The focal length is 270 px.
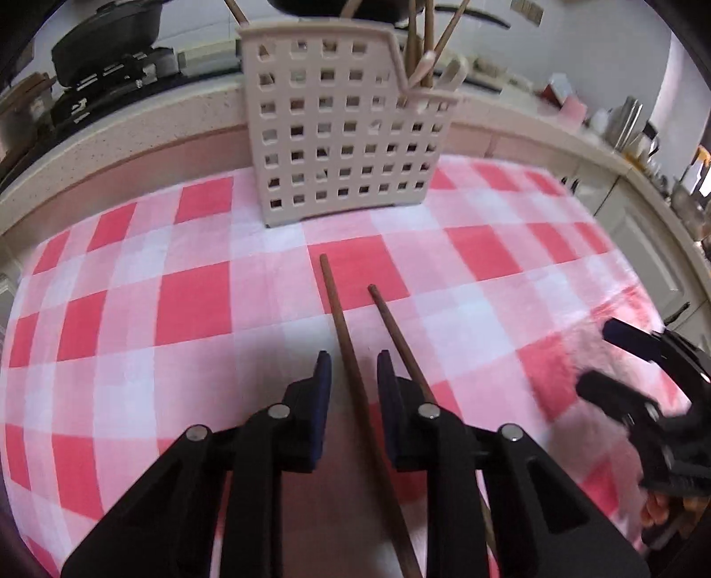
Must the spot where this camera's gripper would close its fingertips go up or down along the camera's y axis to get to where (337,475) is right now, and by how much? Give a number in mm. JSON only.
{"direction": "down", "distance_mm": 53}

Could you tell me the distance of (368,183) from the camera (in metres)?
0.197

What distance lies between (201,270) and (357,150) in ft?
0.447

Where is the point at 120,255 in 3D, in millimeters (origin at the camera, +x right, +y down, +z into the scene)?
(-204, -33, 172)

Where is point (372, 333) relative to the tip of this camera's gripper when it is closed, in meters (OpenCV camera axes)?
(0.011, -0.011, 0.028)

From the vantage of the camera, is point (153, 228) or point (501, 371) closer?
point (501, 371)

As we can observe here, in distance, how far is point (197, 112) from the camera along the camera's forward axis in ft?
0.539

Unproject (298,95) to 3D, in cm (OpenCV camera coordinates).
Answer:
(-3.2, -11.1, 12.3)

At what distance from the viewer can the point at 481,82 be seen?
11.22 inches

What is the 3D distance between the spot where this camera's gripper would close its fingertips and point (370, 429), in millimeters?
35

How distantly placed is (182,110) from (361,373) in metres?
0.243

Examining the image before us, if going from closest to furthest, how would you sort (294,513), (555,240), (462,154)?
(294,513) < (555,240) < (462,154)

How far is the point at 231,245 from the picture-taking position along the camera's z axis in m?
0.187

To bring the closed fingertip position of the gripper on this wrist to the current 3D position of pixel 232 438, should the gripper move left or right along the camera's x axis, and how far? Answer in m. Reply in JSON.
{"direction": "left", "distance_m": 0.038}

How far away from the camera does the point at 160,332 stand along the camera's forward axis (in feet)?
0.465

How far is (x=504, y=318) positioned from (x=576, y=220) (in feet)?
0.851

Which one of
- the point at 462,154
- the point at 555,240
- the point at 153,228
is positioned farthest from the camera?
the point at 462,154

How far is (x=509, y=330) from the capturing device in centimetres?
16.8

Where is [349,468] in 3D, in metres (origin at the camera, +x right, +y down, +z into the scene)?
(-0.003, 0.085, 0.113)

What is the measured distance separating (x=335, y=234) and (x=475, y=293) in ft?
0.367

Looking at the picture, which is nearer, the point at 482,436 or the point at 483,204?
the point at 482,436

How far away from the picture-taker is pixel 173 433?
11.0cm

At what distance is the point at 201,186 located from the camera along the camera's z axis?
0.748 ft

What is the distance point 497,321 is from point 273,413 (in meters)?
0.158

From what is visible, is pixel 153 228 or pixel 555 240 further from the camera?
pixel 555 240

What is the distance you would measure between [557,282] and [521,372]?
0.113 metres

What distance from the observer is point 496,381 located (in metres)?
0.146
